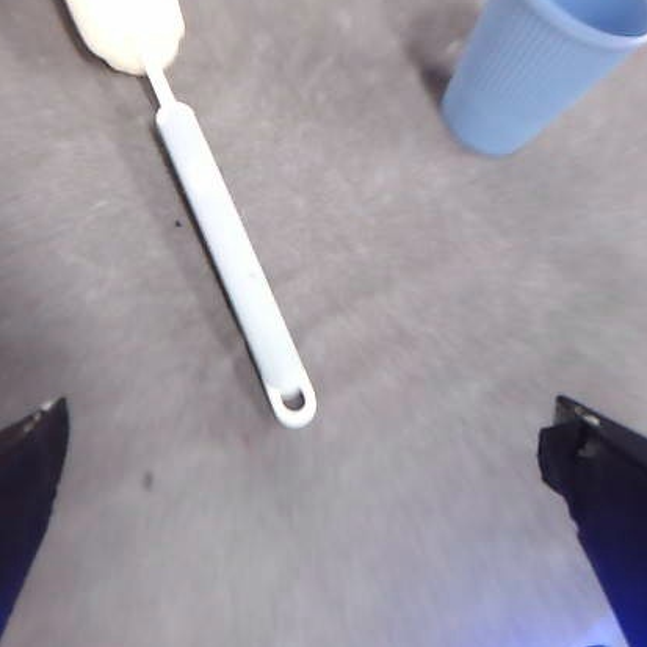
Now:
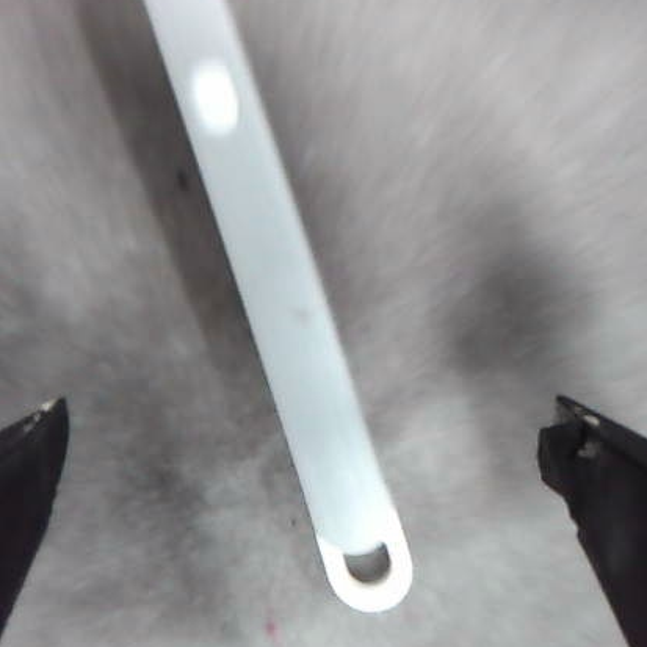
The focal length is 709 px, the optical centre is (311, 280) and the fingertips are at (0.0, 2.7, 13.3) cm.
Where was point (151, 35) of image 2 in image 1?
[161, 151]
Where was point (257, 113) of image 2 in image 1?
[223, 187]
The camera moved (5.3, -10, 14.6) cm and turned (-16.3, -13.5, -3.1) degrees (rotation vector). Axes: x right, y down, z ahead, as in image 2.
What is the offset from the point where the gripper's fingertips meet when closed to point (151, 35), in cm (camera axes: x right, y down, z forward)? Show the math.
Same point in image 1: (161, 151)
Lens distortion: small
Without the rotation = (161, 151) rotated by (16.3, 13.5, 3.1) degrees = (338, -75)
Disparity in x = 338 − 151 = 187 px
Pixels from centre = 338 − 311 = 27 px
Depth = (focal length × move right − pixels from centre × move ahead) / disparity = (709 × 5.3 − 27 × 14.6) / 187 = (3757.7 − 394.2) / 187 = 3363.5 / 187 = 18.0 cm
Right of the camera = (x − centre x) × depth / focal length = (151 − 311) × 18.0 / 709 = -4.1 cm
Down from the camera = (y − centre y) × depth / focal length = (35 − 280) × 18.0 / 709 = -6.2 cm
Offset = (right, down, depth) − fingertips = (-4.1, -6.2, 18.0) − (0.0, 2.7, 13.3) = (-4.1, -8.9, 4.7) cm
Between the fingers? no
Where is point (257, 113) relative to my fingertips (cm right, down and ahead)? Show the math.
Same point in image 1: (223, 187)
Lens distortion: small
Without the rotation = (223, 187) rotated by (16.3, 13.5, 3.1) degrees = (403, -33)
Disparity in x = 403 − 257 = 146 px
Pixels from centre = 403 − 311 = 92 px
Depth = (focal length × move right − pixels from centre × move ahead) / disparity = (709 × 5.3 − 92 × 14.6) / 146 = (3757.7 − 1343.2) / 146 = 2414.5 / 146 = 16.5 cm
Right of the camera = (x − centre x) × depth / focal length = (257 − 311) × 16.5 / 709 = -1.3 cm
Down from the camera = (y − centre y) × depth / focal length = (113 − 280) × 16.5 / 709 = -3.9 cm
Offset = (right, down, depth) − fingertips = (-1.3, -3.9, 16.5) − (0.0, 2.7, 13.3) = (-1.3, -6.6, 3.2) cm
Between the fingers? no
